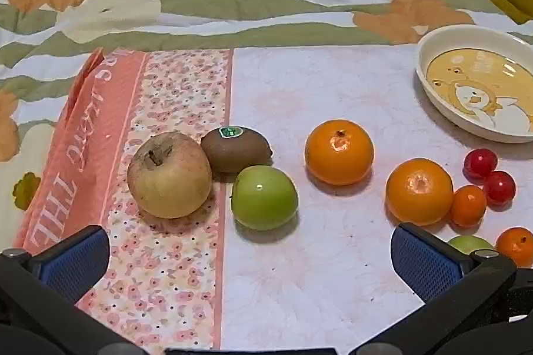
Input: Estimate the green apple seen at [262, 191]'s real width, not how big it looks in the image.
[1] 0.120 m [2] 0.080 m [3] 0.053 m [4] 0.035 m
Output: [3] 0.053 m
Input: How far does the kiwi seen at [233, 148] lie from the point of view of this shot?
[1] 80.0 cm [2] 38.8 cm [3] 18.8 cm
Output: [2] 38.8 cm
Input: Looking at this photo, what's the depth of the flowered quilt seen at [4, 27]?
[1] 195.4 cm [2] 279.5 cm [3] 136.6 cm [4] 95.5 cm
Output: [4] 95.5 cm
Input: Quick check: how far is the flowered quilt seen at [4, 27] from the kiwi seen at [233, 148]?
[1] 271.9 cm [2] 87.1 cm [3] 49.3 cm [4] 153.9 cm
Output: [2] 87.1 cm
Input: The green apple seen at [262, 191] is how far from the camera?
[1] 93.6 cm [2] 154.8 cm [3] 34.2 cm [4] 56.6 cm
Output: [3] 34.2 cm
